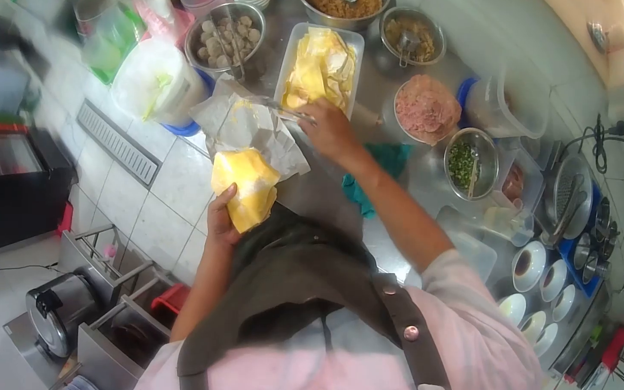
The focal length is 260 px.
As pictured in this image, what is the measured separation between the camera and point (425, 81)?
1.653ft

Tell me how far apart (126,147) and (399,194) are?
1.897 meters

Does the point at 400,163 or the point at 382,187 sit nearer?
the point at 382,187

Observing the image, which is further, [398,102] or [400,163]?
[400,163]

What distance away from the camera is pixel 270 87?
1.900ft

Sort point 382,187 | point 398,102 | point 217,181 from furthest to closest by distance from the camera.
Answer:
1. point 398,102
2. point 217,181
3. point 382,187

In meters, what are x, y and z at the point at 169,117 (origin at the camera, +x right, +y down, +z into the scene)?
(-0.296, -0.163, 0.474)

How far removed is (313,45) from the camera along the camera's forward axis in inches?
21.82

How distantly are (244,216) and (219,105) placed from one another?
293mm

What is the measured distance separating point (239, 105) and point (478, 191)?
650mm

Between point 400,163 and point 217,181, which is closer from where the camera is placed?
point 217,181

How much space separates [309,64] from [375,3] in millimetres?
238

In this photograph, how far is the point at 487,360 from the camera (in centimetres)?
15.4

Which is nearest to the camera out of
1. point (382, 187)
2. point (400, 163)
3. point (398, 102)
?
point (382, 187)

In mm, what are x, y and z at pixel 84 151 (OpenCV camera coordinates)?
(-1853, -370, 1537)

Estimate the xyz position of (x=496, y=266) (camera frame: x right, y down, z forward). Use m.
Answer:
(0.553, 0.209, 0.626)

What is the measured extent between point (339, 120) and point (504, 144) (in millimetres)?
525

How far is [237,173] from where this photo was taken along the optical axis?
0.444m

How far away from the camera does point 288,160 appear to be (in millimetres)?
580

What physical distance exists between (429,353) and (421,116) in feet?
1.533

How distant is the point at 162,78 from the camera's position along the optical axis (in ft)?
1.586

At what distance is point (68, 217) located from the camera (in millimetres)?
1550

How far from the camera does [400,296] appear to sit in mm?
233
